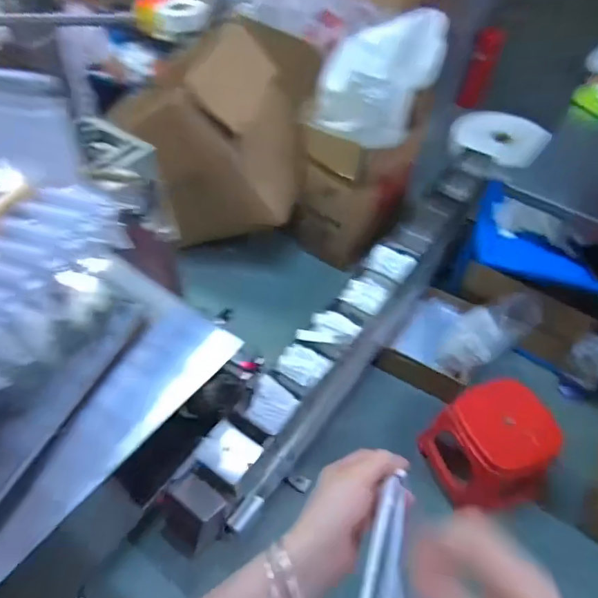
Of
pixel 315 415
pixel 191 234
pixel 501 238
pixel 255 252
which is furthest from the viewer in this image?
pixel 255 252

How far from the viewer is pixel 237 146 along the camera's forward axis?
167.3cm

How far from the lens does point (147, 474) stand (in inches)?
47.33

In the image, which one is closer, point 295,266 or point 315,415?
point 315,415

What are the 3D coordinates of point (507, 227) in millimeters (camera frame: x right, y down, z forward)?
(650, -220, 1492)

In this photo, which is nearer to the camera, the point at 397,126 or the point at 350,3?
the point at 397,126

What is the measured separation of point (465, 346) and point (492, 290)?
198 millimetres

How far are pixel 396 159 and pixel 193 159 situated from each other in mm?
742

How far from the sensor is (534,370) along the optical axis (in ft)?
5.181

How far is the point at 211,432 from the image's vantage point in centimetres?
117.1

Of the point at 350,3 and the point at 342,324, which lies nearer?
the point at 342,324

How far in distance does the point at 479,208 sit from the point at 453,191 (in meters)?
0.118

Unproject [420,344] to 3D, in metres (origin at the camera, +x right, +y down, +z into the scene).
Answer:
(0.410, 0.157, 1.602)

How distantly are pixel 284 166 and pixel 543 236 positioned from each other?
3.009 ft

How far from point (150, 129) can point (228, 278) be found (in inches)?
23.57

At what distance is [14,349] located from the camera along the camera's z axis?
446 millimetres

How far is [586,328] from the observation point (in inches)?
57.17

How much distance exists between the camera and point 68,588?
1123mm

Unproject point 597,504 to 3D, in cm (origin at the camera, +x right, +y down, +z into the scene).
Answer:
(80.5, 55.5, 126.1)

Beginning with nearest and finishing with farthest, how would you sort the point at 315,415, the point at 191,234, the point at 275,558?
the point at 275,558 → the point at 315,415 → the point at 191,234

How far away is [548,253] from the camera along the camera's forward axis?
4.955 feet

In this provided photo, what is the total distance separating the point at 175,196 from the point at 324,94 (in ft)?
1.948

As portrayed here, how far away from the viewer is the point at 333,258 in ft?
6.054
